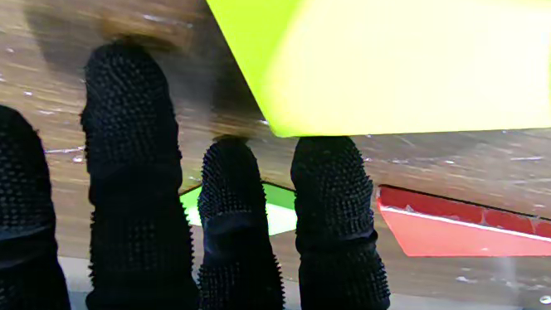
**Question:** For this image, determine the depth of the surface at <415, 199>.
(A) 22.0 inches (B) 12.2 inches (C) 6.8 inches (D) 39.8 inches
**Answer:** (C) 6.8 inches

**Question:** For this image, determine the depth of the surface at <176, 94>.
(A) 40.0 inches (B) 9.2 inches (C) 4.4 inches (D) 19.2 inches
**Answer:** (C) 4.4 inches

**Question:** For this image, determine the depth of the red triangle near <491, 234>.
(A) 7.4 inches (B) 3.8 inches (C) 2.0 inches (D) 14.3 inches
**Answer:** (A) 7.4 inches

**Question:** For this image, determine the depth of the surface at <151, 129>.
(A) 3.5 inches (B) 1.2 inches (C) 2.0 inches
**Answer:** (A) 3.5 inches

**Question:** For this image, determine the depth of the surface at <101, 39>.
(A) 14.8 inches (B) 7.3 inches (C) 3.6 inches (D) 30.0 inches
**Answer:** (C) 3.6 inches

